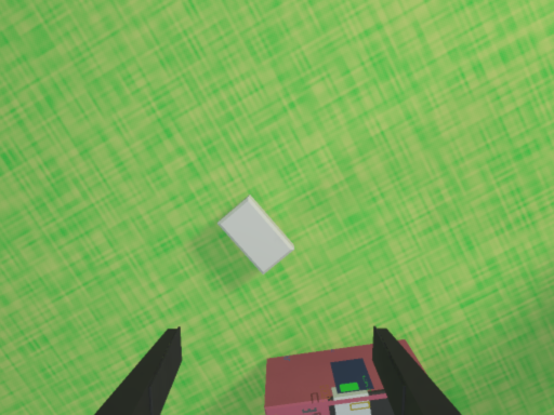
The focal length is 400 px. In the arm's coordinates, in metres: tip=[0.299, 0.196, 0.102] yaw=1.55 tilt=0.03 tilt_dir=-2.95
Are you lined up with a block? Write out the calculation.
Block: pixel (255, 235)
Spot straight below the gripper: (277, 258)
Gap right in the image ~ -0.011 m
Gap up in the image ~ 0.016 m
Image right, in the arm's axes = (cos(yaw), sin(yaw)) = (cos(1.55), sin(1.55)) = (0.021, 1.000)
Image up, in the arm's axes = (-sin(yaw), cos(yaw)) = (-1.000, 0.021)
Move = gap right * image right + gap up * image up = -0.011 * (0.021, 1.000) + 0.016 * (-1.000, 0.021) = (-0.016, -0.011) m
New position = tip + move = (0.299, 0.196) + (-0.016, -0.011) = (0.283, 0.185) m
Length of the move = sqrt((-0.016)**2 + (-0.011)**2) = 0.019 m
Lined up (within 0.02 m)? 0.019 < 0.02, so yes
